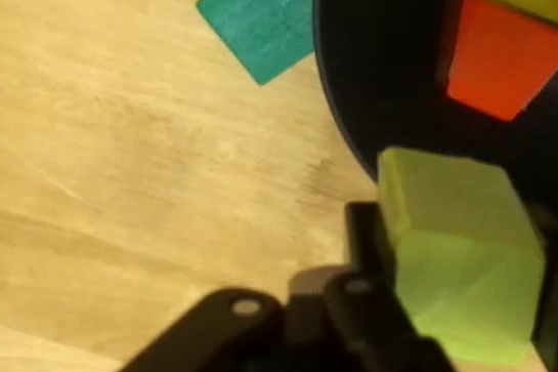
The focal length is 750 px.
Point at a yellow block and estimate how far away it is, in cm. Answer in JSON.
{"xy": [463, 260], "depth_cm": 14.3}
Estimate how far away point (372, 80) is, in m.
0.245
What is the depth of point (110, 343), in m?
0.390
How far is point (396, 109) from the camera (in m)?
0.255
